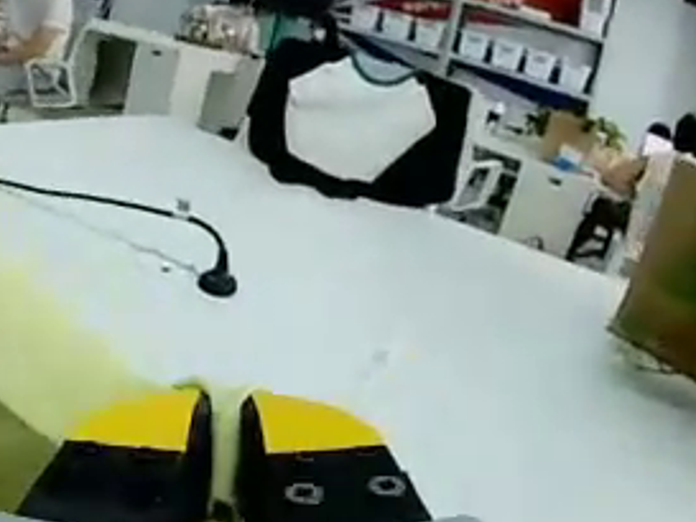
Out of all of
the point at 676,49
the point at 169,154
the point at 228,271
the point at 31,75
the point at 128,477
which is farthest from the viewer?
the point at 676,49

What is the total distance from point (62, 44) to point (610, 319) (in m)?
2.35

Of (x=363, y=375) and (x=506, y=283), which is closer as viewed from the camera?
(x=363, y=375)

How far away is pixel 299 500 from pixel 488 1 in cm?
525.3

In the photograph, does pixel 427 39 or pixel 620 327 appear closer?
pixel 620 327

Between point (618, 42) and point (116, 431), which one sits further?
point (618, 42)

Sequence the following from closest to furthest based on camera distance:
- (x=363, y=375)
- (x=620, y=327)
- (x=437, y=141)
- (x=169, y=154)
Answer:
(x=363, y=375), (x=620, y=327), (x=169, y=154), (x=437, y=141)

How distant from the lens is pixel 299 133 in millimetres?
1095

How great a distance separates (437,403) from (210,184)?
0.52 metres

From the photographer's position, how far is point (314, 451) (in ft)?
0.31

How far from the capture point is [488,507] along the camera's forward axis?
34.0 cm

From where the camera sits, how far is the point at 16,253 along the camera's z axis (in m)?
0.43

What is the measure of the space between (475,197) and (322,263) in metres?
2.02

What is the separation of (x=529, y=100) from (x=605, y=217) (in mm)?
2162

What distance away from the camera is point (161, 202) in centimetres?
67.0

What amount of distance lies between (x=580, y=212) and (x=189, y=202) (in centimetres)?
243.0

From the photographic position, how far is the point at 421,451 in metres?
0.38

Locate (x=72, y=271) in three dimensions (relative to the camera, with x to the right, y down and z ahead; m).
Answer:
(-0.245, 0.017, 0.441)

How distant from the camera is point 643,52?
413.4cm

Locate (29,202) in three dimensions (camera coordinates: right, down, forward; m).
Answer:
(-0.358, -0.056, 0.531)

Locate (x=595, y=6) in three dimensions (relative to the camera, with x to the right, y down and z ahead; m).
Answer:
(2.382, -2.117, 4.156)

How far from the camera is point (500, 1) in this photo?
4606 mm

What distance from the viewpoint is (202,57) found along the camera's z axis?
11.178ft
